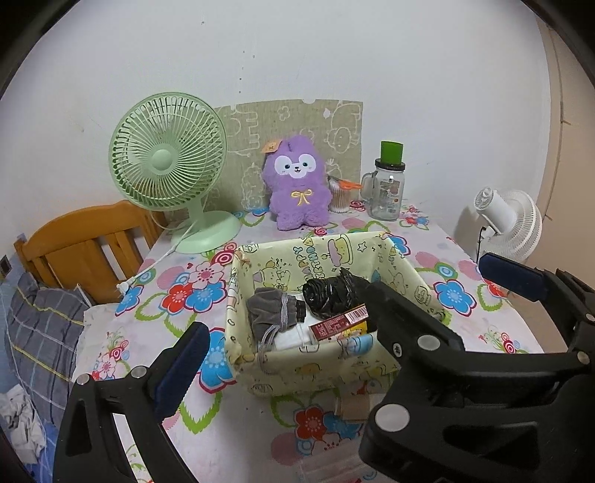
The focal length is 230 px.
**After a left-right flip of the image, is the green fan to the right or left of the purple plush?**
right

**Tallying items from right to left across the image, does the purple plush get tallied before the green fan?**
yes

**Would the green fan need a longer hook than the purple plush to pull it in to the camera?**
no

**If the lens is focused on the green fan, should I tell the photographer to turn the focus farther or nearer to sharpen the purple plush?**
farther

